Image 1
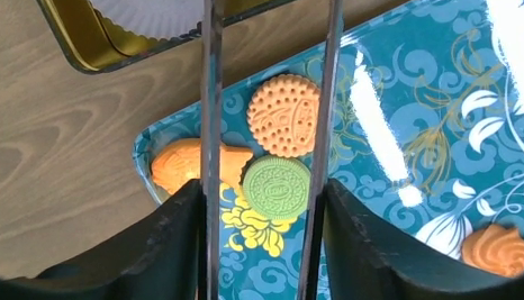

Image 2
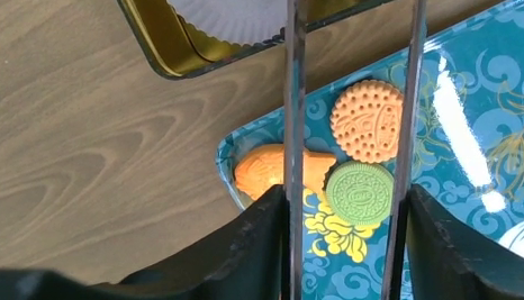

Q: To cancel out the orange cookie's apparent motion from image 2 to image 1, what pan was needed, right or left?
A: left
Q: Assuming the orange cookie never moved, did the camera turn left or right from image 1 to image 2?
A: left
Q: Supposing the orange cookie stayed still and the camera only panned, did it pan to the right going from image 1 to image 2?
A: no
